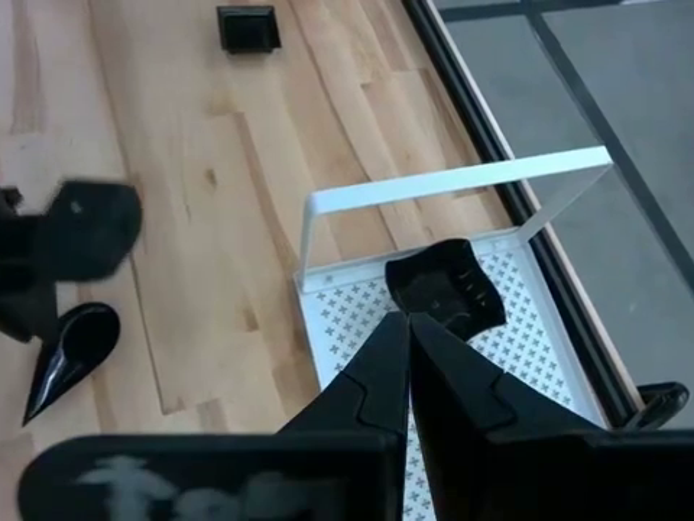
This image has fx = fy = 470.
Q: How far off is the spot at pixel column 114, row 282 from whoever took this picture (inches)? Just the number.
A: 16
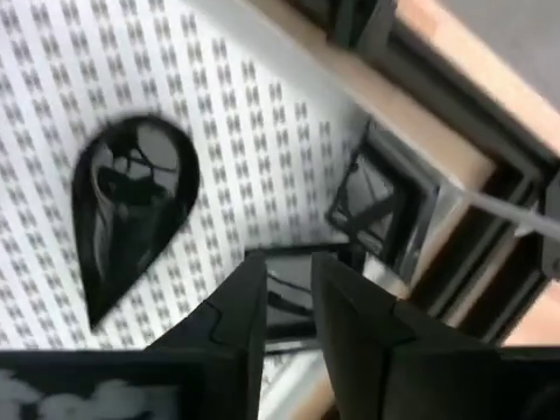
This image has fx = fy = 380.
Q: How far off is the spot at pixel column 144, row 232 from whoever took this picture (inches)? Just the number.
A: 7
